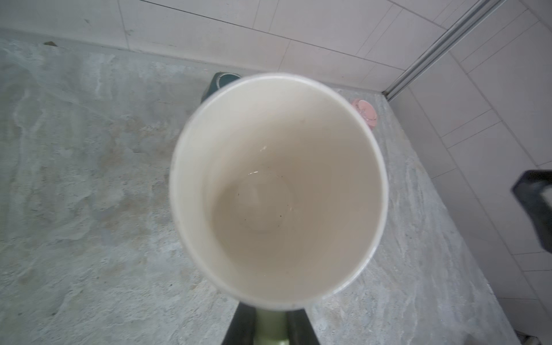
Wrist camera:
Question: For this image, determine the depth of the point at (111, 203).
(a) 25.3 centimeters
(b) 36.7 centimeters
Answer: a

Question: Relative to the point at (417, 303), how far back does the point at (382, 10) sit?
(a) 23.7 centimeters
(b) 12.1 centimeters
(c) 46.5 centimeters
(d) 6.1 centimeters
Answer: d

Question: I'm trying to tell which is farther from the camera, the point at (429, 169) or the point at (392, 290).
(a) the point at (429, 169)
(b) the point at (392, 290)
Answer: a

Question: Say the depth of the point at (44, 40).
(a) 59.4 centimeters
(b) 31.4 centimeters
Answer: b

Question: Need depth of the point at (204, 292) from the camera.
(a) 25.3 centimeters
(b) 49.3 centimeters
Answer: a

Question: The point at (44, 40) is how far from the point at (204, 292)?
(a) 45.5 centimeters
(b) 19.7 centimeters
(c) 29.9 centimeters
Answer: a

